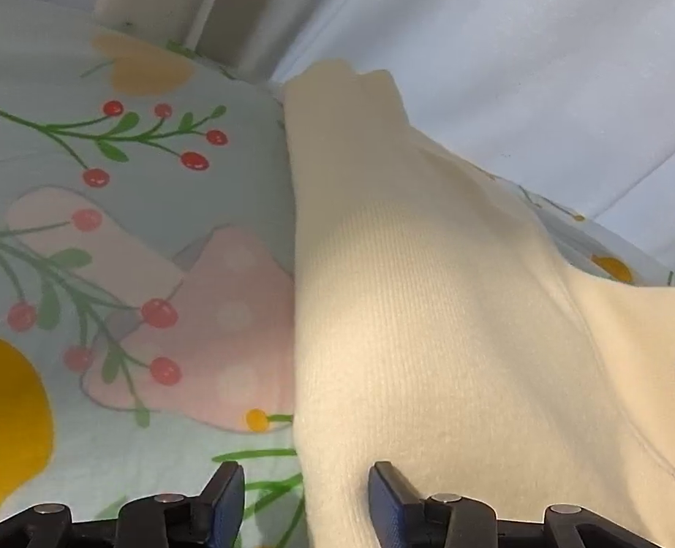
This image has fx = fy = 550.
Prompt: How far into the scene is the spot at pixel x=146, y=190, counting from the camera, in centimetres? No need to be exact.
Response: roughly 23 centimetres

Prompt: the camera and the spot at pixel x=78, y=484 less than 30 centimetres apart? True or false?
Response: true

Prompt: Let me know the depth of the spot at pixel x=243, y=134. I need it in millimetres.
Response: roughly 283 millimetres

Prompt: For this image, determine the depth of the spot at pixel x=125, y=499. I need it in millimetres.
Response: roughly 148 millimetres

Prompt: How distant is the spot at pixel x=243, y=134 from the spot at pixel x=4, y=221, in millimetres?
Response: roughly 134 millimetres

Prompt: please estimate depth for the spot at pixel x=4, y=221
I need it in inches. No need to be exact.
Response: roughly 7 inches

